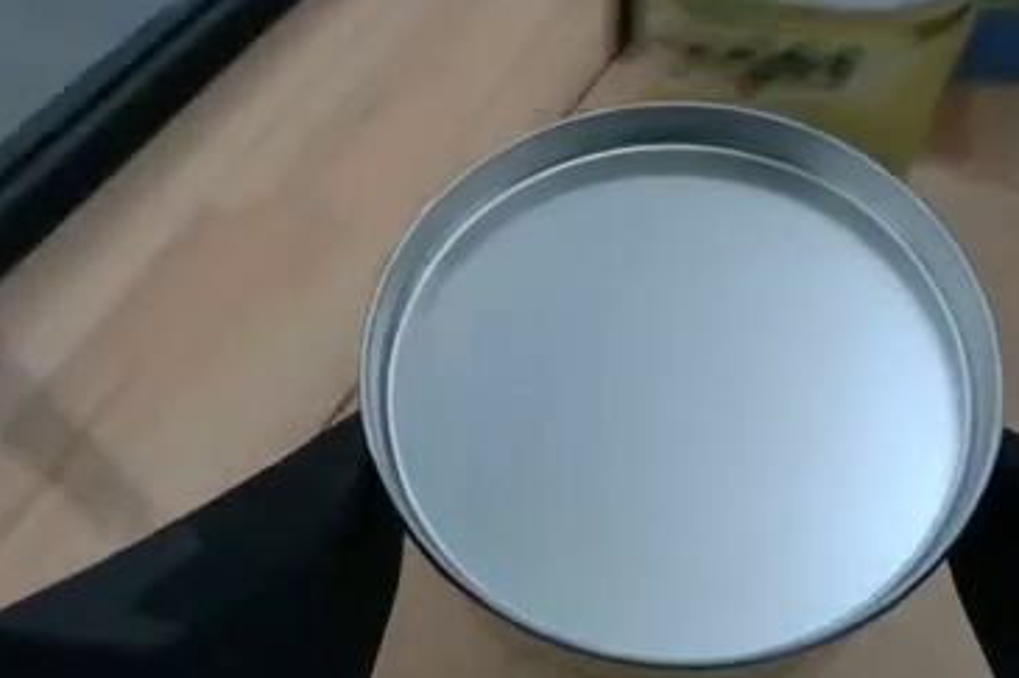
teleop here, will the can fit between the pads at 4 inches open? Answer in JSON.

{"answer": true}

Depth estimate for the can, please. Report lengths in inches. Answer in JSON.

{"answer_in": 3.5}

